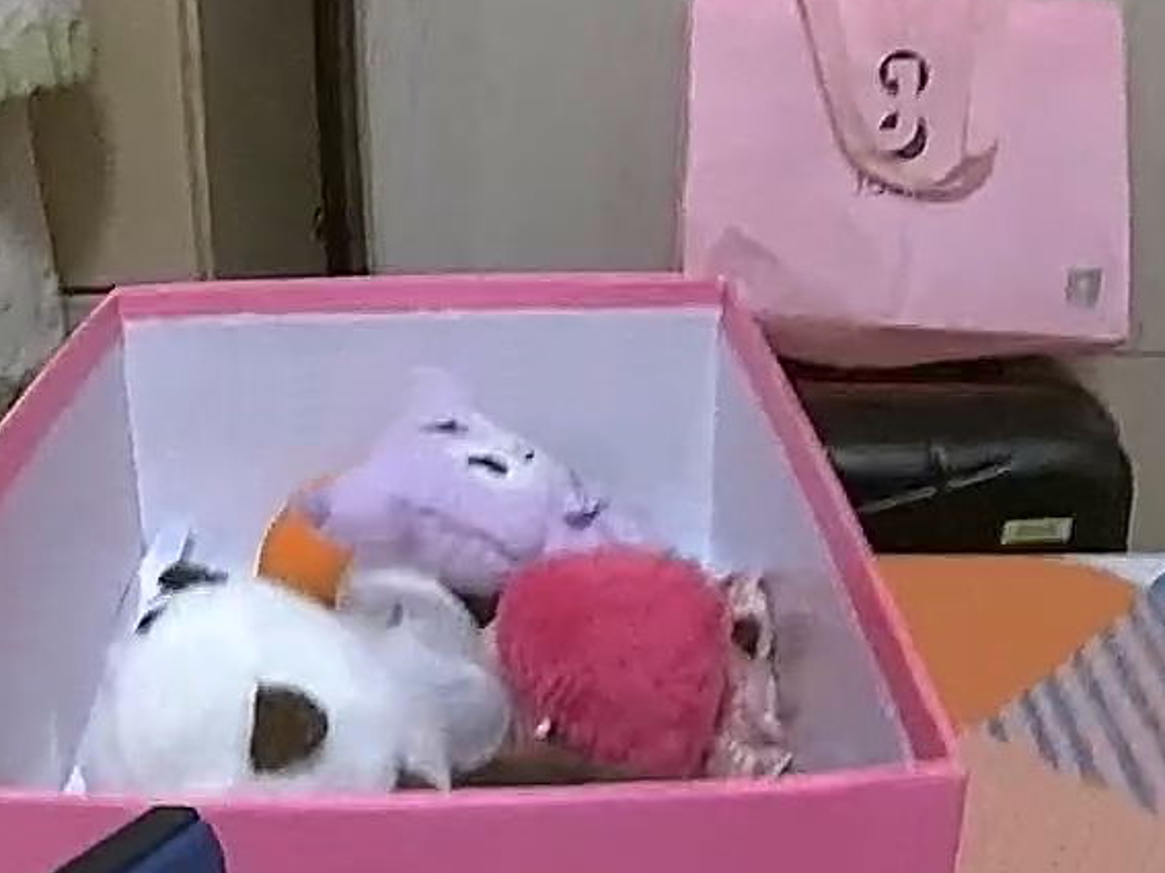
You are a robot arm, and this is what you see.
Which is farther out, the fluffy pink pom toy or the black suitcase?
black suitcase
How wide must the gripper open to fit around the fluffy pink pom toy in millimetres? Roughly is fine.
60
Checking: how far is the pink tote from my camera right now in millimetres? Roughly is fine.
1055
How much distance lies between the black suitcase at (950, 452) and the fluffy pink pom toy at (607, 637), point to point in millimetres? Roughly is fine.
690
